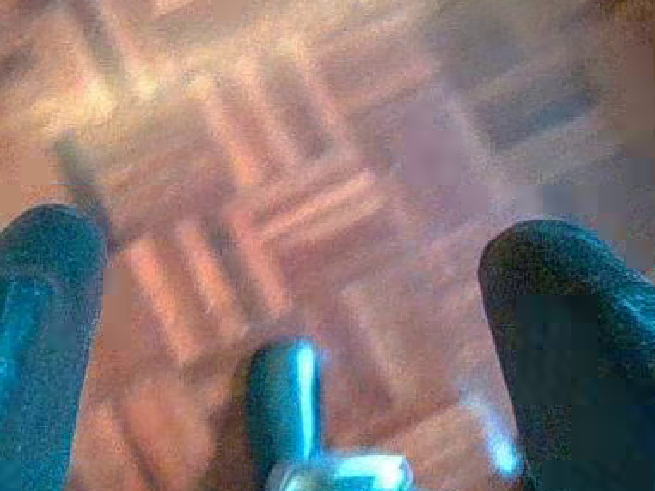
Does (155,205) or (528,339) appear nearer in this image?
(528,339)

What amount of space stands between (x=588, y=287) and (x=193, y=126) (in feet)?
2.114

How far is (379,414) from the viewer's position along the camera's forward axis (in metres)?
0.695

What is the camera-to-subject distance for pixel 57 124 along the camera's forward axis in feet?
2.188

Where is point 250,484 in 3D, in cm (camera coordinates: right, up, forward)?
(-7.6, -23.0, 67.0)

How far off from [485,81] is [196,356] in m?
0.414

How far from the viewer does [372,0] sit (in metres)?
0.731

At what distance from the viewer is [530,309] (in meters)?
0.093

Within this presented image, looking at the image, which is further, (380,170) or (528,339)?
(380,170)

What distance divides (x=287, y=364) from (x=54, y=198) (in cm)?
28.3

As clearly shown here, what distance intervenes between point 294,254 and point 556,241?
0.605 meters

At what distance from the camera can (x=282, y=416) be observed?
632mm

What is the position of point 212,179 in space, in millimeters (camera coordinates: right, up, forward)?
(-117, 67, 689)

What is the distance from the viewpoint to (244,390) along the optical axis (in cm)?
67.4

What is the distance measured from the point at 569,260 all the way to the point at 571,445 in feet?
0.072

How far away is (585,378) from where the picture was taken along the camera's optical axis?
7.9 centimetres

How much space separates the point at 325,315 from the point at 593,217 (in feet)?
0.988

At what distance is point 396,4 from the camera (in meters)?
0.736

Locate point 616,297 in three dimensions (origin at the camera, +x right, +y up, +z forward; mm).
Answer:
(31, -6, 78)

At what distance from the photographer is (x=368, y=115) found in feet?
2.362
